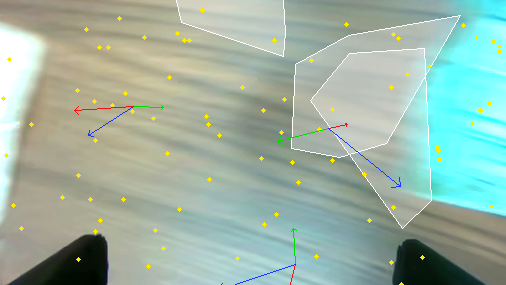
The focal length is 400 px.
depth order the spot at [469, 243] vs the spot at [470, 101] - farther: spot at [469, 243]
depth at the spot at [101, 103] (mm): 189
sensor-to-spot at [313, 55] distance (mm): 160
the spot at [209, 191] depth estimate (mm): 190
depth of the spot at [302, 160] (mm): 175
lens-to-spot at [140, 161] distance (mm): 194
